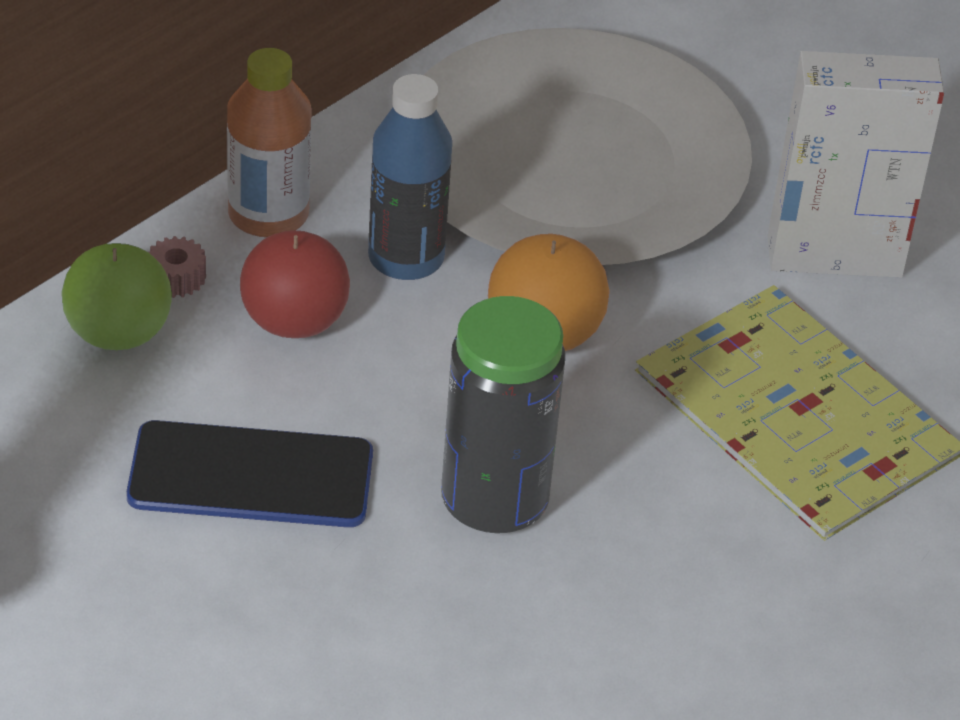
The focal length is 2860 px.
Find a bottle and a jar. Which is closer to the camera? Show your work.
Bottle: at (410, 183), depth ≈ 192.4 cm
Jar: at (502, 414), depth ≈ 174.5 cm
Depths: 174.5 < 192.4
Closer to the camera: jar
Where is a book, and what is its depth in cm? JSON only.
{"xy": [799, 411], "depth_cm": 191.1}
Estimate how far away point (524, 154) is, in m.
2.08
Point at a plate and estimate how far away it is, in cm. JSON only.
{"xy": [588, 143], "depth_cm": 209.4}
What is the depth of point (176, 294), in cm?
196.5
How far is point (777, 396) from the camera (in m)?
1.92
